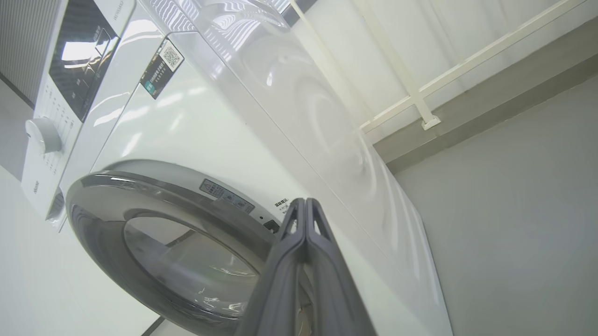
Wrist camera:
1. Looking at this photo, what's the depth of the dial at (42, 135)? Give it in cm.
31.5 centimeters
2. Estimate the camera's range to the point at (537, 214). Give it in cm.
54.0 centimeters
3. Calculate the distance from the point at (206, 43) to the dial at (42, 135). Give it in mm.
292 millimeters
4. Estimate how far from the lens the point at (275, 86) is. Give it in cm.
32.2 centimeters
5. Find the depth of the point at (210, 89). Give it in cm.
22.7 centimeters
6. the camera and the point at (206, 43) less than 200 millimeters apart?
No
